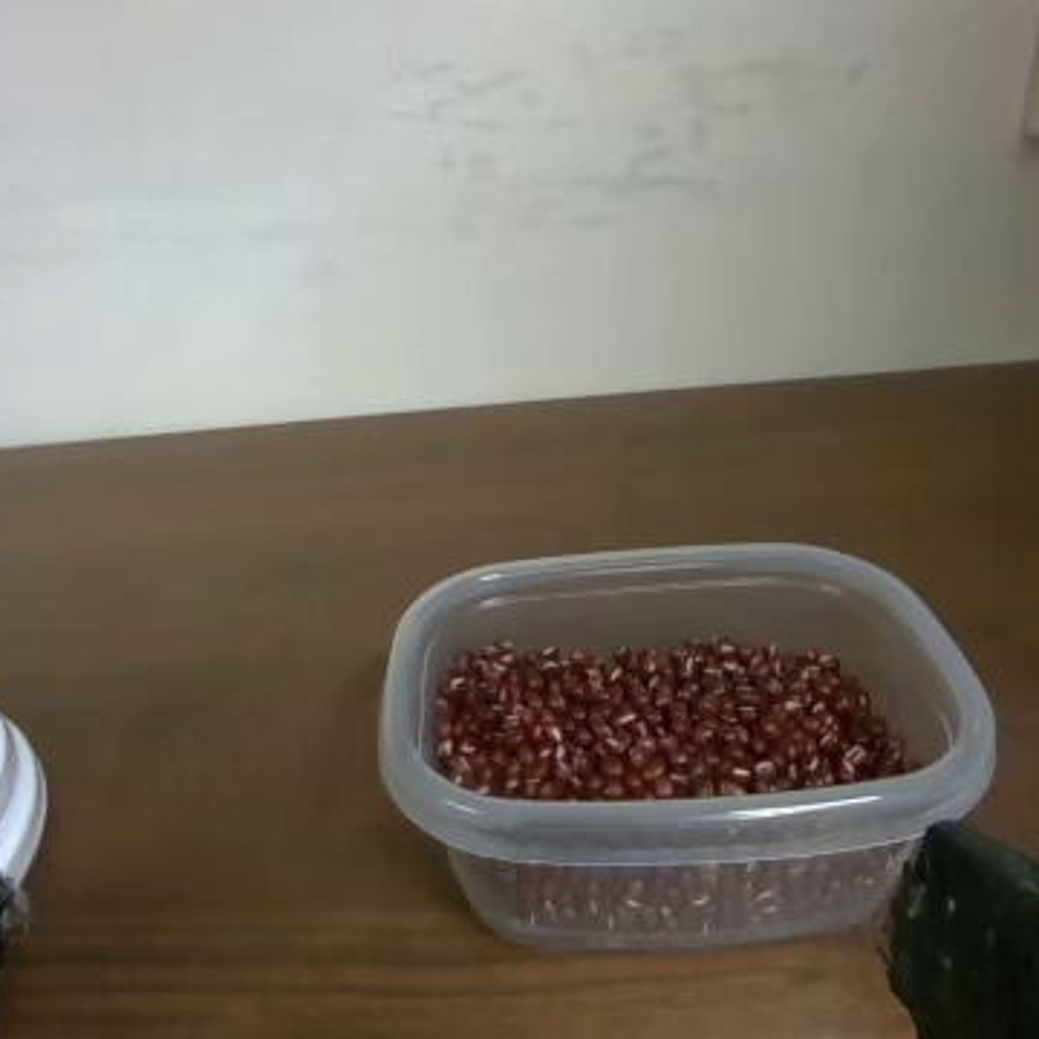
Input: the bowl at (711, 870) how wide
A) 0.22 meters B) 0.15 meters
Output: B
Input: What's the camera's distance to the bowl at (711, 870)?
A) 0.12 meters B) 0.24 meters
Output: B
